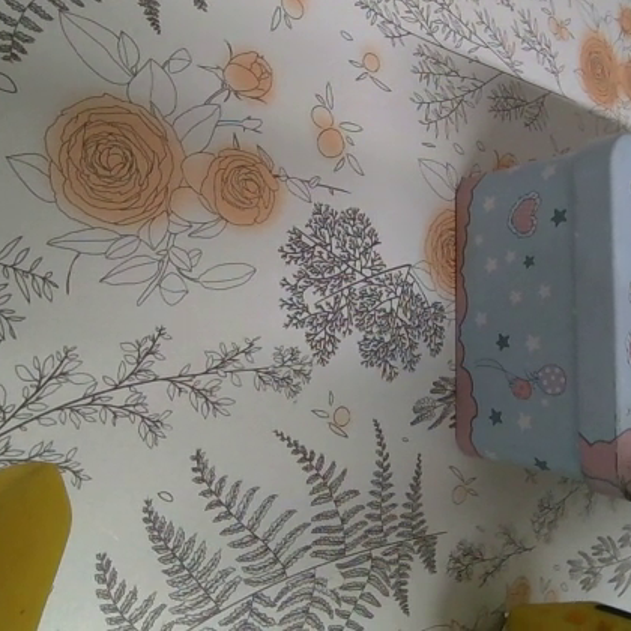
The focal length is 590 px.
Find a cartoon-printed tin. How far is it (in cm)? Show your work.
Location: (627, 292)
Edge pixels: (626, 135), (626, 496)
Size in pixels = 496 − 135 = 361 px
Actual size ≈ 12.3 cm
Distance = focal length × actual size / size in pixels = 590 × 12.3 / 361 = 20.1 cm
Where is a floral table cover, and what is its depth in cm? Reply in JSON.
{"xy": [169, 141], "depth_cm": 18.4}
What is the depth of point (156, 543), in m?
0.173
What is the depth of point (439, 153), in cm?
25.7
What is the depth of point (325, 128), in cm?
22.1
